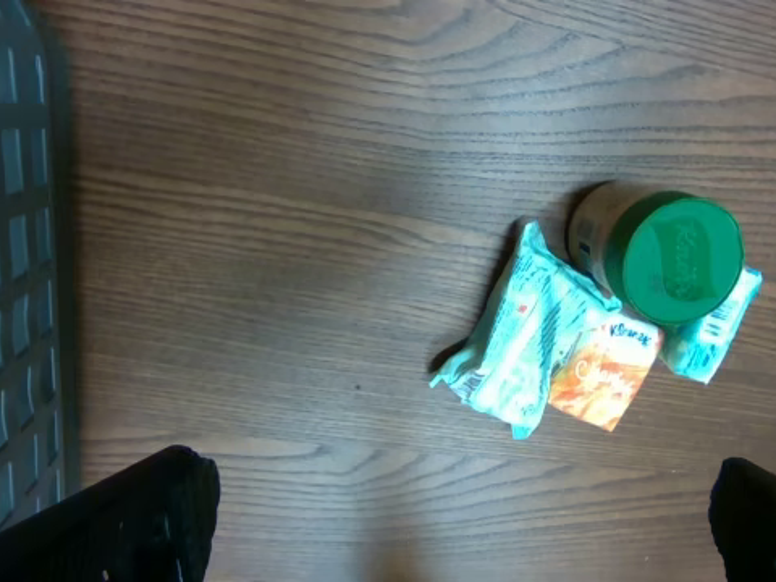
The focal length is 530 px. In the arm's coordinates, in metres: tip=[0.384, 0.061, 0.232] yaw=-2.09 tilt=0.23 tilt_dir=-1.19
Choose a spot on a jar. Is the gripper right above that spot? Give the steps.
Jar: at (657, 244)
Going straight down, the gripper lands at: (403, 242)
Gap right in the image: about 0.119 m
Gap up in the image: about 0.013 m
Image right, in the arm's axes = (cos(yaw), sin(yaw)) = (cos(-2.09), sin(-2.09)) = (-0.496, -0.868)
Image up, in the arm's axes = (-sin(yaw), cos(yaw)) = (0.868, -0.496)
Move = gap right * image right + gap up * image up = 0.119 * (-0.496, -0.868) + 0.013 * (0.868, -0.496) = (-0.048, -0.110) m
Target = tip + move = (0.384, 0.061) + (-0.048, -0.110) = (0.336, -0.049) m
Distance to move = sqrt((-0.048)^2 + (-0.110)^2) = 0.120 m
Lined up (within 0.02 m)? 0.120 >= 0.02, so no
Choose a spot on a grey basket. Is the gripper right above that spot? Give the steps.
Grey basket: at (5, 371)
Going straight down, the gripper lands at: (403, 242)
Gap right in the image: about -0.174 m
Gap up in the image: about -0.037 m
Image right, in the arm's axes = (cos(yaw), sin(yaw)) = (cos(-2.09), sin(-2.09)) = (-0.496, -0.868)
Image up, in the arm's axes = (-sin(yaw), cos(yaw)) = (0.868, -0.496)
Move = gap right * image right + gap up * image up = -0.174 * (-0.496, -0.868) + (-0.037) * (0.868, -0.496) = (0.054, 0.169) m
Target = tip + move = (0.384, 0.061) + (0.054, 0.169) = (0.438, 0.230) m
Distance to move = sqrt(0.054^2 + 0.169^2) = 0.177 m
Lined up (within 0.02 m)? 0.177 >= 0.02, so no
